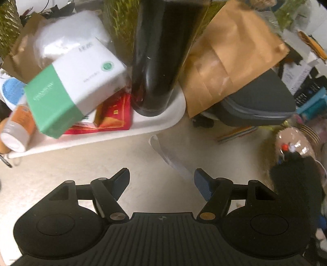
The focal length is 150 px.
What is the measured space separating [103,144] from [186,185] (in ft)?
0.467

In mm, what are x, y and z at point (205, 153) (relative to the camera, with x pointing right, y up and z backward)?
(73, -30, -250)

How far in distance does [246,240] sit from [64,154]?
0.247m

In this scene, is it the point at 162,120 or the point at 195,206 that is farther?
the point at 162,120

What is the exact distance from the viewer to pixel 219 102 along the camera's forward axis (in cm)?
22.4

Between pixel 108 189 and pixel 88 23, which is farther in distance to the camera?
pixel 88 23

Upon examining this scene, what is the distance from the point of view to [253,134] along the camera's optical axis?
11.23 inches

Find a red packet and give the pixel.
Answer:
(114,115)

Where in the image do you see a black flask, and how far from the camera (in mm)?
[161,61], 159 mm

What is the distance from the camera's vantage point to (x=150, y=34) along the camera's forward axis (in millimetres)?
129

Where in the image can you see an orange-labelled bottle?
[18,129]

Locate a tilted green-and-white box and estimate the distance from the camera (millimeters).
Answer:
[77,86], 154 millimeters

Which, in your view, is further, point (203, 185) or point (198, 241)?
point (203, 185)

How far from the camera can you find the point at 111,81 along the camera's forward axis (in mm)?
173

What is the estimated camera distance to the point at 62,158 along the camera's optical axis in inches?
7.85

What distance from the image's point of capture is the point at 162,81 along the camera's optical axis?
0.624ft

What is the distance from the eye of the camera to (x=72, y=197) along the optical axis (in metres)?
0.070

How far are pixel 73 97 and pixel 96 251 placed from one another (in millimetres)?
163

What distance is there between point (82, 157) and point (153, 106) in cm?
13.7

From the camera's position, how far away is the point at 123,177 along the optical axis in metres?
0.127

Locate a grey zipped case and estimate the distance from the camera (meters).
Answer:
(262, 100), 0.217 meters

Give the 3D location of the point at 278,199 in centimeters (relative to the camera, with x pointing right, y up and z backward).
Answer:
(6.5, -3.6, -6.1)

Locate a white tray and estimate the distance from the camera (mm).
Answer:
(143, 125), 239 mm
